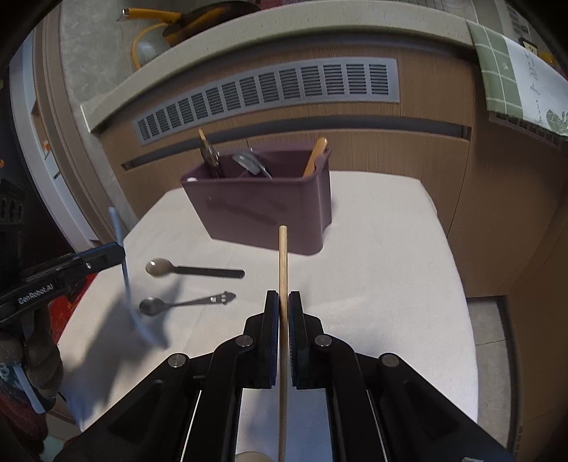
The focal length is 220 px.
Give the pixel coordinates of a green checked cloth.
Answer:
[511, 71]

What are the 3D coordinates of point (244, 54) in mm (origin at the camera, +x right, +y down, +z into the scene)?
(-68, -328, 275)

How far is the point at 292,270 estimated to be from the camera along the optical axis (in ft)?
0.83

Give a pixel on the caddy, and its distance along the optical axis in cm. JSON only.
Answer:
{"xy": [262, 213], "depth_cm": 24.0}

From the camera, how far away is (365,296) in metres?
0.21

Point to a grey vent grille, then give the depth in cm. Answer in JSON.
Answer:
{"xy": [269, 92], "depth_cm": 32.1}

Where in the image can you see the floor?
[486, 320]

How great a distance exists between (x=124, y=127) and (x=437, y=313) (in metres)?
0.74

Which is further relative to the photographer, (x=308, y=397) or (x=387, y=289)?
(x=387, y=289)

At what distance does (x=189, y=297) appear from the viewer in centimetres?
24.8

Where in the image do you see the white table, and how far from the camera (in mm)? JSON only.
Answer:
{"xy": [390, 267], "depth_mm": 225}

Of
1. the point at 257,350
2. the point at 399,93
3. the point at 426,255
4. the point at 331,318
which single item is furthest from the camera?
the point at 399,93

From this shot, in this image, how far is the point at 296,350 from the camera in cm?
7.4

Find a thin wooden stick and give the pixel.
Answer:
[283,263]

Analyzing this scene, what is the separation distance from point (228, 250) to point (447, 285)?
0.28 meters

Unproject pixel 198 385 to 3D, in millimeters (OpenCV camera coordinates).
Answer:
(-30, 52, 62)

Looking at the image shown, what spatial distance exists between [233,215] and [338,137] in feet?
0.79

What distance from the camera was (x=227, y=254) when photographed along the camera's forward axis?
0.29 metres

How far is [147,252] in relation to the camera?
1.115ft

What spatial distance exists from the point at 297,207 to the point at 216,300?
5.46 inches

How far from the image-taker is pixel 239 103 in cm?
34.5

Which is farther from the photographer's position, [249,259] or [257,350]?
[249,259]

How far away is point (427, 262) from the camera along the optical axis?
0.22 m
